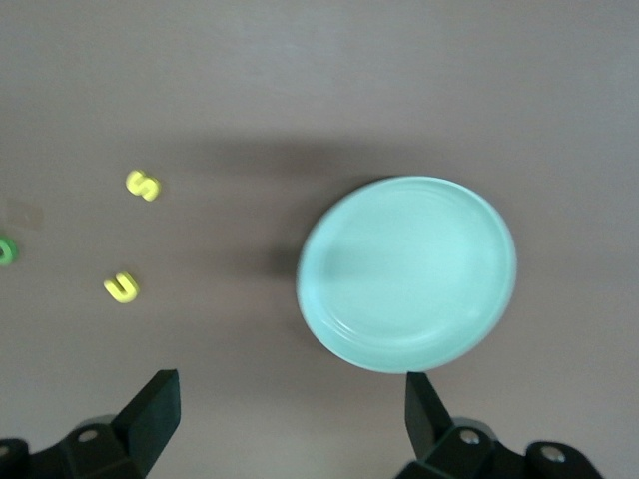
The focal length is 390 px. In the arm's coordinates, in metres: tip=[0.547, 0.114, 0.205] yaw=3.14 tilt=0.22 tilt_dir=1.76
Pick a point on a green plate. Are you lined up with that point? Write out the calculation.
Green plate: pixel (409, 272)
Going straight down, the gripper lands at: (298, 234)
Gap right in the image ≈ 0.105 m
Gap up in the image ≈ -0.040 m
Image right, in the arm's axes = (cos(yaw), sin(yaw)) = (cos(3.14), sin(3.14)) = (-1.000, 0.002)
Image up, in the arm's axes = (-sin(yaw), cos(yaw)) = (-0.002, -1.000)
Move = gap right * image right + gap up * image up = 0.105 * (-1.000, 0.002) + (-0.040) * (-0.002, -1.000) = (-0.105, 0.040) m
Goal = tip + move = (0.547, 0.114) + (-0.105, 0.040) = (0.442, 0.154) m
Distance to move = sqrt((-0.105)^2 + 0.040^2) = 0.112 m
Lined up (within 0.02 m)? 0.112 >= 0.02, so no
